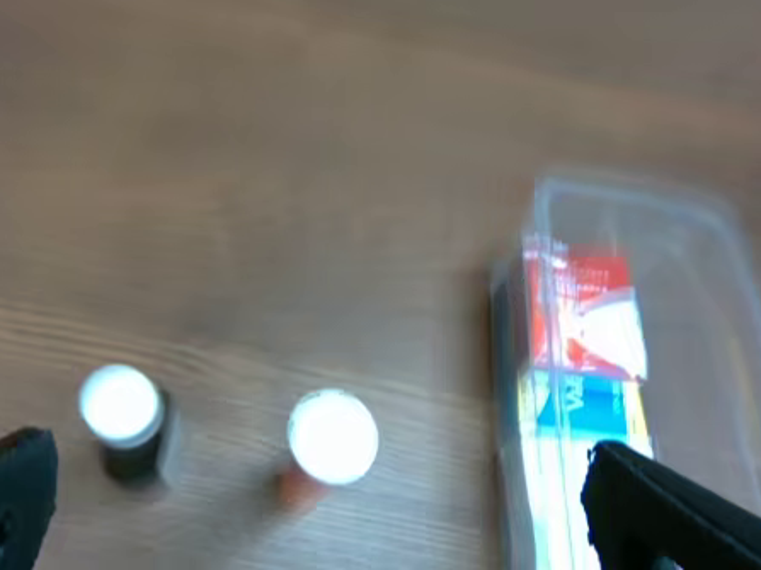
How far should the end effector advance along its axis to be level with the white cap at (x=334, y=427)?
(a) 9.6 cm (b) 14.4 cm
(a)
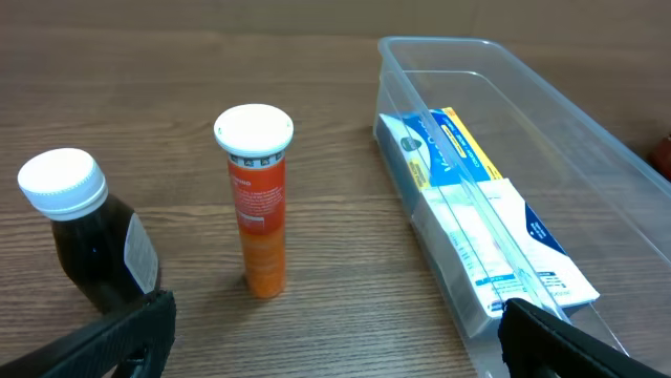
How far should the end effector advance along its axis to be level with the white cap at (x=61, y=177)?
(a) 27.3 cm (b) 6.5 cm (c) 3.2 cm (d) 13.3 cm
(b)
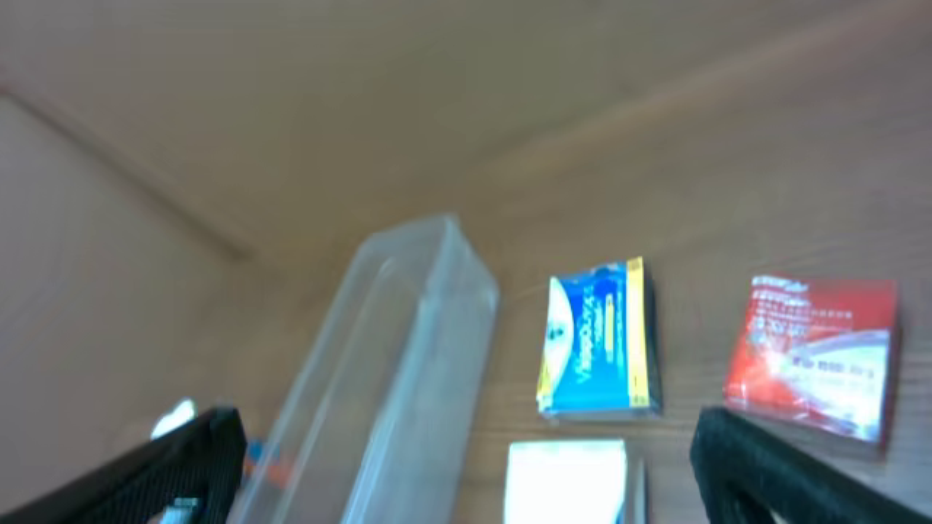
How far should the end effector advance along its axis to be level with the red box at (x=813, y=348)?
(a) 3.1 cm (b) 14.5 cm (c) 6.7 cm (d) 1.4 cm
(b)
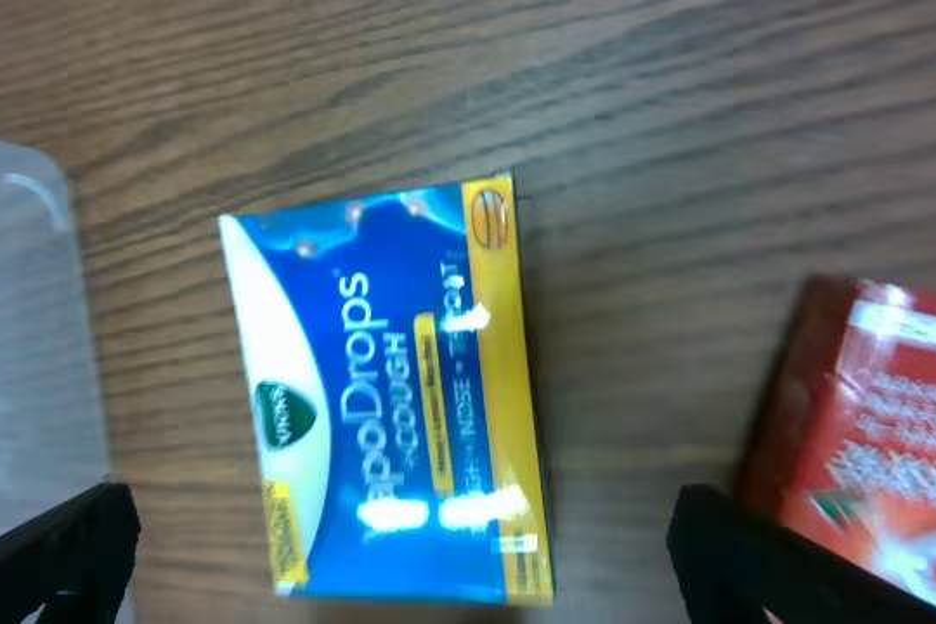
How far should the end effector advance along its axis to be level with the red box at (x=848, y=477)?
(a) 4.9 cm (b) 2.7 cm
(b)
